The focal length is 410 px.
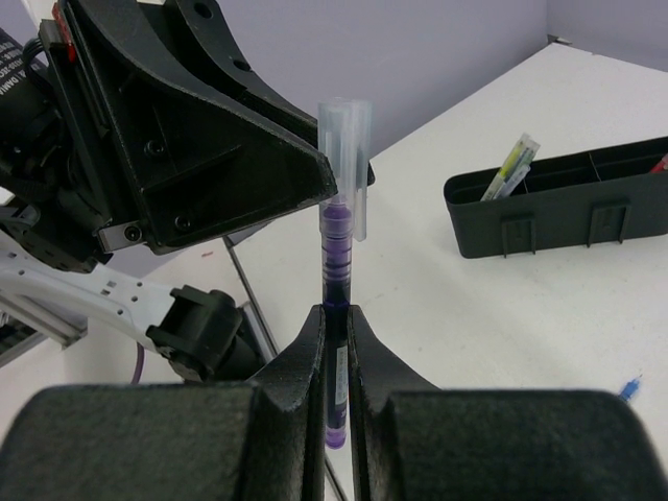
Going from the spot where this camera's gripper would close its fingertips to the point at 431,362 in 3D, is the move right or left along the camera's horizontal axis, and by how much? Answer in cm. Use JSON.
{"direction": "right", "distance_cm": 10.0}

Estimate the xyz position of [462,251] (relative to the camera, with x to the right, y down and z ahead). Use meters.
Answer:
(0.152, -0.007, 0.517)

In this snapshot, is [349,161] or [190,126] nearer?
[349,161]

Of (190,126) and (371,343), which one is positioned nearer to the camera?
(371,343)

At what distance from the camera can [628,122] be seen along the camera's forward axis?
0.572 meters

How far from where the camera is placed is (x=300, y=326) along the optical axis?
1.802 ft

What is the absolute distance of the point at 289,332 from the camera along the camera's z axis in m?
0.548

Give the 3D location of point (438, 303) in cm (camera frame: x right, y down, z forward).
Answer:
(11.7, 5.6, 49.7)

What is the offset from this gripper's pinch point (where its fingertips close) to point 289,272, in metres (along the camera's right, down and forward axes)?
(-0.078, 0.006, 0.469)

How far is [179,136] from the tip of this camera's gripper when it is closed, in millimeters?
85

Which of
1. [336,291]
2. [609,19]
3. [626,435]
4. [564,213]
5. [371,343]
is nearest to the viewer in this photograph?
[626,435]

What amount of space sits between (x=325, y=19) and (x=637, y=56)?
1.680ft

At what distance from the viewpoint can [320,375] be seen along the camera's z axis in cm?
8.8

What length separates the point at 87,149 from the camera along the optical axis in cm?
15.5

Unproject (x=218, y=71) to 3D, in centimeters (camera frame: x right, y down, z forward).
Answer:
(-4.7, -7.0, 15.3)

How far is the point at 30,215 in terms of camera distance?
244 mm

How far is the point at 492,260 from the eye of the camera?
0.510m

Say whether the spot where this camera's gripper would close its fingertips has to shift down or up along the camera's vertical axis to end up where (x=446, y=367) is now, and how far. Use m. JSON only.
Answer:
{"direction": "down", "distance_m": 0.103}

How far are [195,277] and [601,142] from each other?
25.22 inches

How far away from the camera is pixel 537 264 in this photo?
48.4cm

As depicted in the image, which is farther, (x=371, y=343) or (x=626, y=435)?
(x=371, y=343)

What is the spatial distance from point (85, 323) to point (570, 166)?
2.520 ft

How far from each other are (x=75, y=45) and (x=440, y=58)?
701 millimetres

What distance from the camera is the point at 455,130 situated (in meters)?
0.694

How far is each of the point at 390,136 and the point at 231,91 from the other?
65.9 cm

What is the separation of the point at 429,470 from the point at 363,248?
56.7cm

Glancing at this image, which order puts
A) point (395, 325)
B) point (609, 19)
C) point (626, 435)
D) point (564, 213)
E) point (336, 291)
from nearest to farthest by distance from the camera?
1. point (626, 435)
2. point (336, 291)
3. point (564, 213)
4. point (395, 325)
5. point (609, 19)
